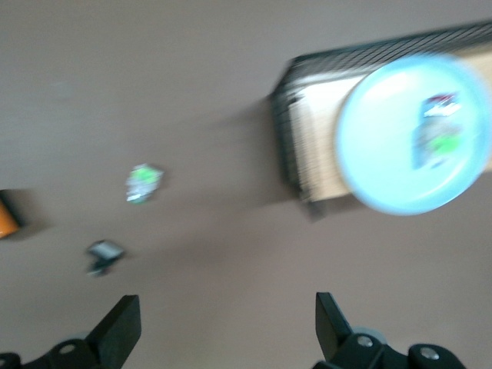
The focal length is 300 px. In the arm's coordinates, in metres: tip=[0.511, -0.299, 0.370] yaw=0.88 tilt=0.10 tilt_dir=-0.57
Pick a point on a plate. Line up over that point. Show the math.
Plate: pixel (381, 119)
Where the gripper would land: (240, 182)
Gap right in the picture ≈ 0.178 m
Gap up in the picture ≈ 0.102 m
Picture right, in the arm's axes = (cos(yaw), sin(yaw)) = (cos(0.88), sin(0.88)) = (0.637, 0.771)
Picture up, in the arm's axes = (-sin(yaw), cos(yaw)) = (-0.771, 0.637)
Move = gap right × picture right + gap up × picture up = 0.178 × (0.637, 0.771) + 0.102 × (-0.771, 0.637) = (0.035, 0.202) m
Target = tip + move = (0.511, -0.299) + (0.035, 0.202) = (0.546, -0.097) m
Distance to move = √(0.035² + 0.202²) = 0.205 m
Lined up before the move (within 0.02 m)? 0.205 ≥ 0.02, so no
